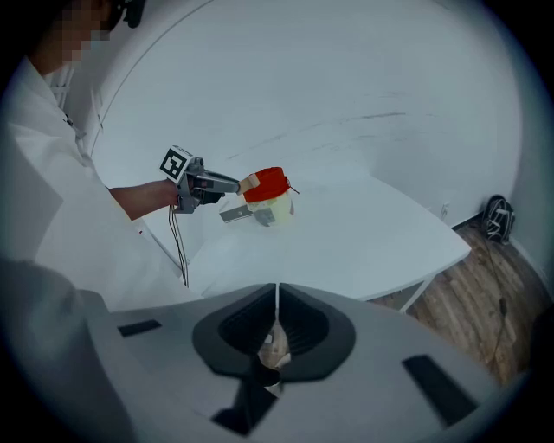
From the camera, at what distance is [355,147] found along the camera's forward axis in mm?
552

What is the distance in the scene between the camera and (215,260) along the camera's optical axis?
44.5 centimetres

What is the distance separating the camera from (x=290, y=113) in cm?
50.9

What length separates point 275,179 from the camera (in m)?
0.439

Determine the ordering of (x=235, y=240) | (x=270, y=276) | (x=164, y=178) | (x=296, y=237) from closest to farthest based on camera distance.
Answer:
(x=270, y=276) < (x=296, y=237) < (x=235, y=240) < (x=164, y=178)

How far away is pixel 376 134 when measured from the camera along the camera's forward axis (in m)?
0.495

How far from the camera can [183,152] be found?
223 mm

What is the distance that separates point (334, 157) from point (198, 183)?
62.0cm

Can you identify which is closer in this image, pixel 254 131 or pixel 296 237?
pixel 296 237

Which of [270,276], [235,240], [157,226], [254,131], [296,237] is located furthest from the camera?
[157,226]

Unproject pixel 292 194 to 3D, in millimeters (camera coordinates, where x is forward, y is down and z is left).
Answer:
(714, -144, -82)

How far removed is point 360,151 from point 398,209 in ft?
1.297

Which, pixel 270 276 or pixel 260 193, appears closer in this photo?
pixel 270 276

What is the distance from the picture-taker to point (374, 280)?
0.207 meters

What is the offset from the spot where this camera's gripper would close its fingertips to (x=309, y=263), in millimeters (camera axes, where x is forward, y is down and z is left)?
(197, 53, -85)

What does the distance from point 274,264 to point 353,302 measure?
0.934 ft

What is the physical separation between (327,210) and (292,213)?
140 mm

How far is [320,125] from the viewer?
20.61 inches

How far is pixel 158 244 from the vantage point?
112.8 centimetres

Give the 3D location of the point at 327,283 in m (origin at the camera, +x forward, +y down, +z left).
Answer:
(0.244, 0.131, -0.103)

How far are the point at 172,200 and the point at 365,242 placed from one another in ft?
1.629

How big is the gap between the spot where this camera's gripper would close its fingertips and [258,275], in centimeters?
24.0

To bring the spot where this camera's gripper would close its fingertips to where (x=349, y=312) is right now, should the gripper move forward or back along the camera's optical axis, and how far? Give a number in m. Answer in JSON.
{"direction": "back", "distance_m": 0.049}

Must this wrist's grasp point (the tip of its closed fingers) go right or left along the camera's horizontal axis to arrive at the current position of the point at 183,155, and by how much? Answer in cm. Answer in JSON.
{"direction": "left", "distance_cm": 19.0}

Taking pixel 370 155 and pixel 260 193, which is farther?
pixel 370 155

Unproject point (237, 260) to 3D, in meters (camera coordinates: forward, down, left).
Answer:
(0.406, 0.130, 0.130)

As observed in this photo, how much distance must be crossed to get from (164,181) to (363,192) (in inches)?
26.60
